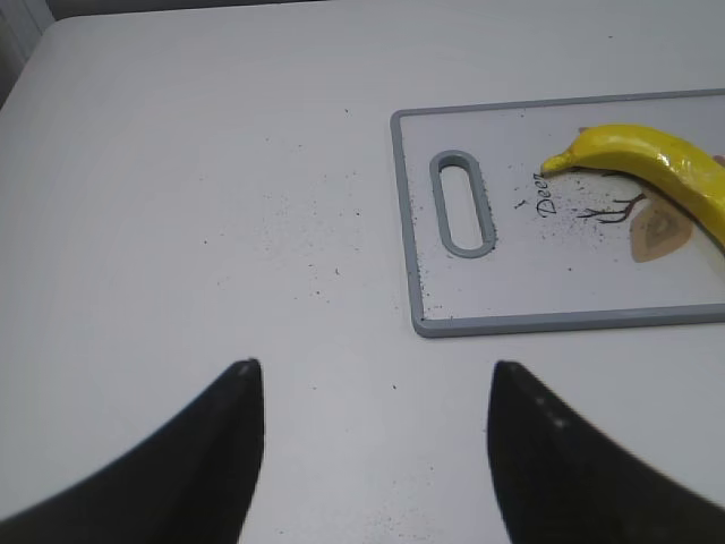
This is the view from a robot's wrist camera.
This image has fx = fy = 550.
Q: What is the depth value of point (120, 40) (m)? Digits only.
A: 0.598
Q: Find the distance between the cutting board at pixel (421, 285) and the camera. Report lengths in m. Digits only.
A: 0.391
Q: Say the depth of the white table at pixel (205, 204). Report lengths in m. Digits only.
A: 0.453
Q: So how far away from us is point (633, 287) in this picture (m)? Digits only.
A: 0.383
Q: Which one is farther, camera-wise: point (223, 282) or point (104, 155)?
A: point (104, 155)
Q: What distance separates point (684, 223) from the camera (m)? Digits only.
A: 0.412
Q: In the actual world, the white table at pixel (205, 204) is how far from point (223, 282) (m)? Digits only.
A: 0.082
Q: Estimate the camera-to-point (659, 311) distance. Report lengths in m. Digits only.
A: 0.371
